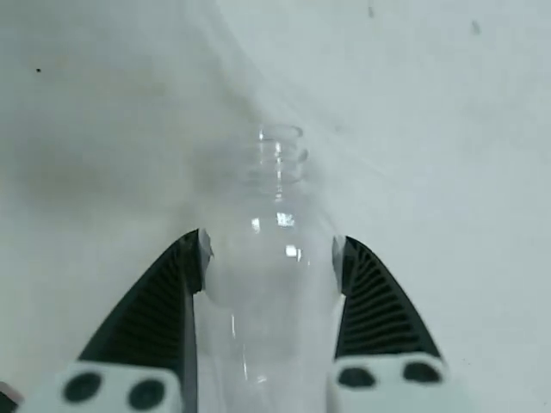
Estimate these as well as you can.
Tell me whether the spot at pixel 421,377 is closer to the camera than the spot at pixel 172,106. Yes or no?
Yes
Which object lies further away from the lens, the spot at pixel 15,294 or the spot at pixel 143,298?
The spot at pixel 15,294
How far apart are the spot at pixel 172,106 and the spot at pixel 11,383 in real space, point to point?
14.6 cm
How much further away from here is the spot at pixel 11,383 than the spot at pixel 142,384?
9.7 cm
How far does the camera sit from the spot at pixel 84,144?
13.8 cm
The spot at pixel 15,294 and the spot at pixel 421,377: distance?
15.7 cm
